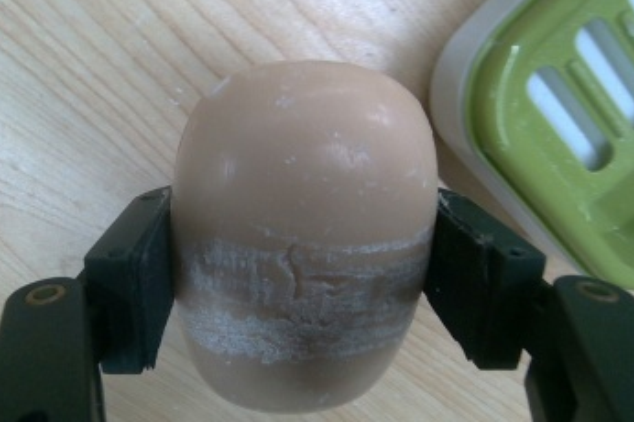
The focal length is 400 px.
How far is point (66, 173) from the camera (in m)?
0.125
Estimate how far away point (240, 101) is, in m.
0.066
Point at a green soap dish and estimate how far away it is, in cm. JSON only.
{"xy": [583, 120], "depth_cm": 12.4}
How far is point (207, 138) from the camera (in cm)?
6.8
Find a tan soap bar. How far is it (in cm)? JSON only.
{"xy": [305, 230], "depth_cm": 6.8}
